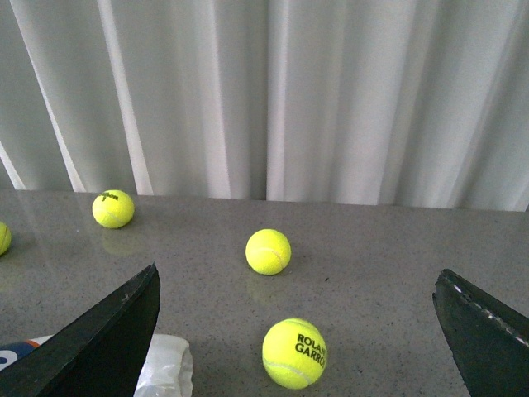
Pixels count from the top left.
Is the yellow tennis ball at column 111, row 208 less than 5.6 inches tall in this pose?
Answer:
Yes
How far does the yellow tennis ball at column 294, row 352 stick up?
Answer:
2.5 inches
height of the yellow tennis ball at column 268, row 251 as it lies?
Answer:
2.4 inches
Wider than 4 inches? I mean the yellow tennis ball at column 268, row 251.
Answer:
No
